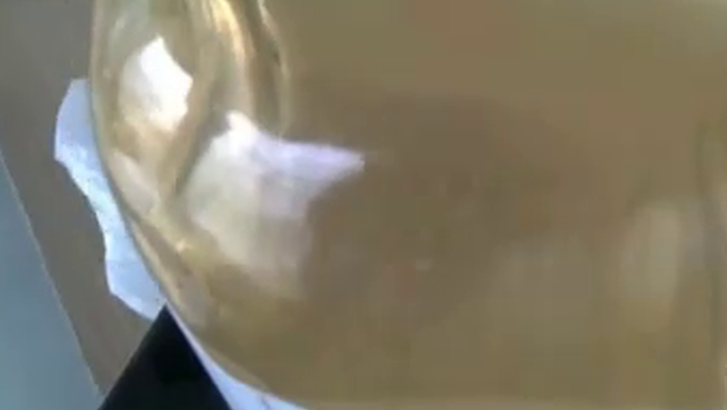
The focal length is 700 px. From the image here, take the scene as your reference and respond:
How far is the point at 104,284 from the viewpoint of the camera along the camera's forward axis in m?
0.457

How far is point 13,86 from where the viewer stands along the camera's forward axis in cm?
58.8

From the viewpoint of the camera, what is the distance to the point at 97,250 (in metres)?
0.475

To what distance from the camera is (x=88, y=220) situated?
19.24 inches

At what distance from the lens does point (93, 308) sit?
449 mm
